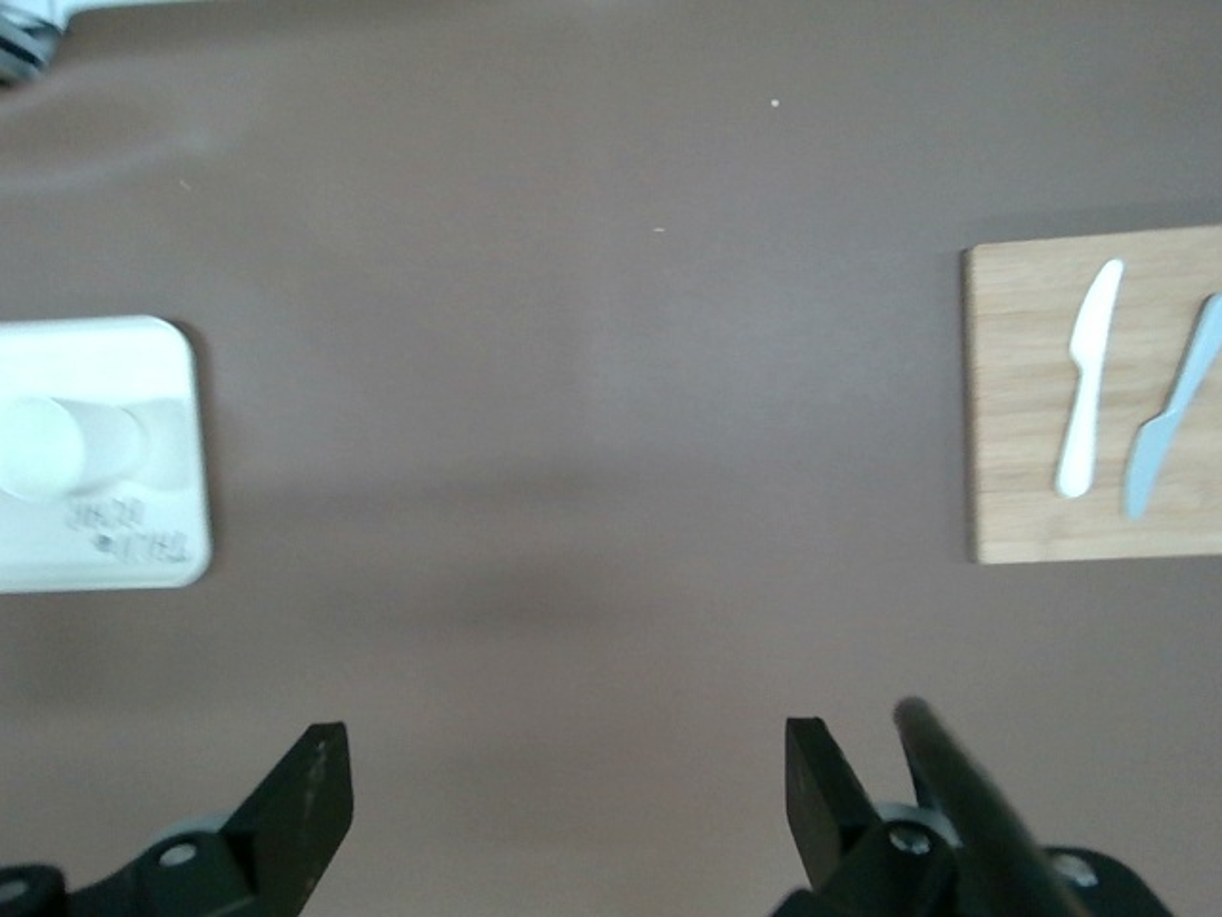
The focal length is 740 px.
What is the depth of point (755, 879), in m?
0.605
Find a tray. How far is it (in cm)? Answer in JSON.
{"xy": [134, 545], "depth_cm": 61.6}
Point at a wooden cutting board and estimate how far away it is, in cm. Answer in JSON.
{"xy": [1011, 402], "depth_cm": 54.9}
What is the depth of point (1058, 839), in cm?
58.4
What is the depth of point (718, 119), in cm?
55.7
